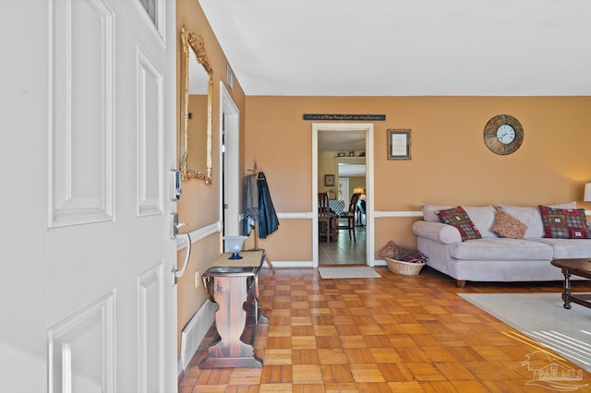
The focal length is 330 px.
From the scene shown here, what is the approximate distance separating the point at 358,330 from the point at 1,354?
240 centimetres

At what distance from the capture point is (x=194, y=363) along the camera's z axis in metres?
2.09

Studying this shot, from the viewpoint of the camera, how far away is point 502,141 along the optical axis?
15.9 feet

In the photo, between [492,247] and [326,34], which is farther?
[492,247]

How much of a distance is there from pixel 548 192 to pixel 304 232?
3668 mm

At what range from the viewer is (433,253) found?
13.9ft

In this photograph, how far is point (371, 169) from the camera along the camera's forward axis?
15.8ft

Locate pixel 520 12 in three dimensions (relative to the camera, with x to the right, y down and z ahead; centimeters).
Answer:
(178, -146, 260)

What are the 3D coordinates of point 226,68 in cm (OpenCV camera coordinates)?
(-72, -133, 342)

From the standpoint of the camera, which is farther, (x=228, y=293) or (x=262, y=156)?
(x=262, y=156)

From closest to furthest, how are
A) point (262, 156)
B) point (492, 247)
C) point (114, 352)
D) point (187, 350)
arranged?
point (114, 352), point (187, 350), point (492, 247), point (262, 156)

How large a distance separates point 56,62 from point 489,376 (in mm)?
2420

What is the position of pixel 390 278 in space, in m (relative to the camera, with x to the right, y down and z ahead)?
(1.20, 1.04, 4.16)

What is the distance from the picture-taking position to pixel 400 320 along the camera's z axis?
276 centimetres

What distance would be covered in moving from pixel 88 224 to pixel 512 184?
217 inches

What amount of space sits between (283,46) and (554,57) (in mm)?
2889

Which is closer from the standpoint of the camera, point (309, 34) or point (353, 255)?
point (309, 34)

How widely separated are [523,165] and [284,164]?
352 centimetres

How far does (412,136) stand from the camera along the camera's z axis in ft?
15.8

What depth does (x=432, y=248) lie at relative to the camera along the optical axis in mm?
4246

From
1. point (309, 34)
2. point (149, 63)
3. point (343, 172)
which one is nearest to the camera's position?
point (149, 63)

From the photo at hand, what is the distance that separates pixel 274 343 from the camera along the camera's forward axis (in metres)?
2.34

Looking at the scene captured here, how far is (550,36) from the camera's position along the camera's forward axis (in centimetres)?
302
